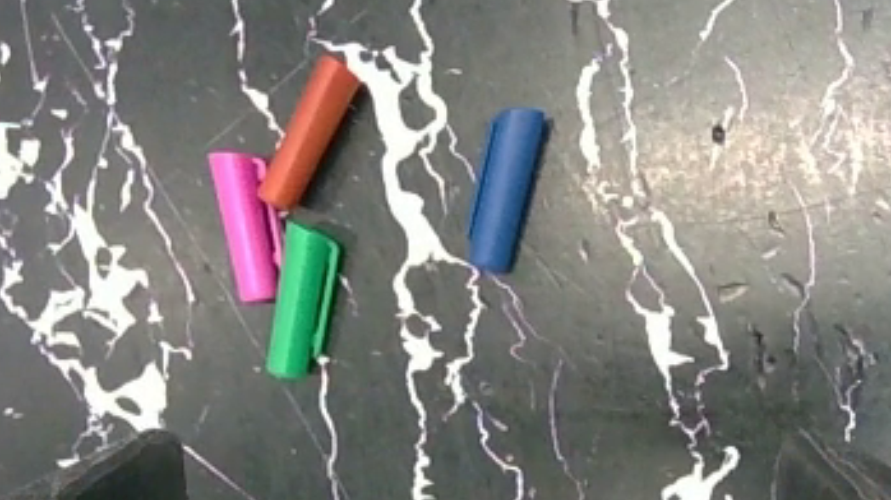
Which direction, left or right, would the magenta cap seen at (251, 218) travel in this view if relocated farther from the gripper on the same side?
left
If you number the objects in this photo along a horizontal line so that the red-brown cap seen at (335, 85) gets a smaller number than the blue cap seen at (516, 136), do you start counting from the left or right?
left
Which way should the wrist camera pan, left or right, to push the magenta cap seen at (251, 218) out of the image soonest?
right
If the aim is to nudge the green cap seen at (307, 289) so it ends up further from the blue cap seen at (516, 136), should the gripper contact the green cap seen at (307, 289) on its right or left side from the camera's perspective?
right
